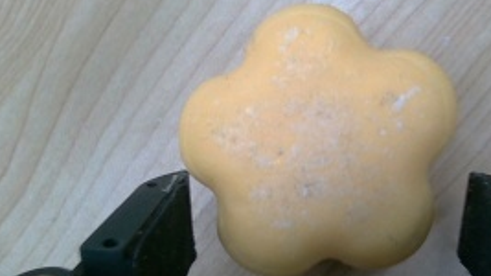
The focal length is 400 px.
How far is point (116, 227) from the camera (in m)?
0.070
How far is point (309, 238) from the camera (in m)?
0.083
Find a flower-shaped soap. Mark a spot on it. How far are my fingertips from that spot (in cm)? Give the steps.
Where the fingertips would meet: pixel (322, 198), depth ≈ 11.2 cm
Flower-shaped soap: pixel (315, 131), depth ≈ 7.1 cm
Forward = object depth - fingertip depth = 7.1 - 11.2 = -4.1 cm
Right of the fingertips ≈ -0.5 cm
Down from the fingertips ≈ -1.3 cm
Straight-line distance = √(forward² + right² + down²) = √((-4.1)² + (-0.5)² + (-1.3)²) = 4.3 cm
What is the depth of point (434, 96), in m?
0.070
